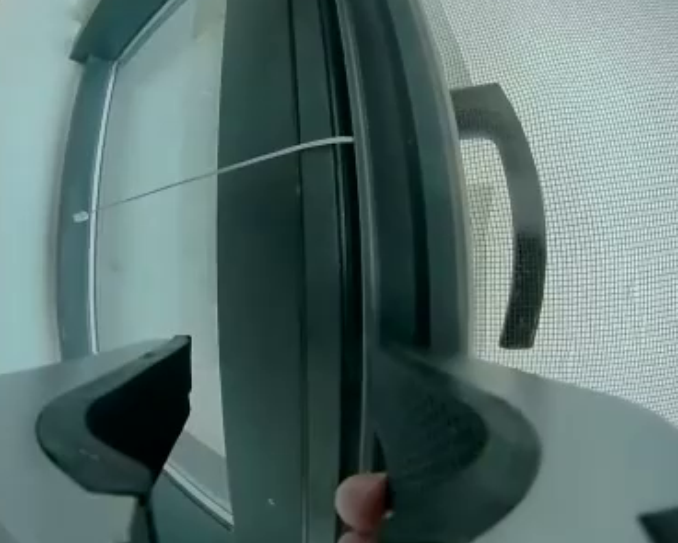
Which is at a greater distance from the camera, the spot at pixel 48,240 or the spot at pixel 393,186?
The spot at pixel 48,240.
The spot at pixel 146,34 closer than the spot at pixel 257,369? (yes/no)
No.
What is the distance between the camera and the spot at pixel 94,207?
Around 48.3cm.
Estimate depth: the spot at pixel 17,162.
Around 32.0cm.
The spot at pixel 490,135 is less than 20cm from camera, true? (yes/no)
Yes.
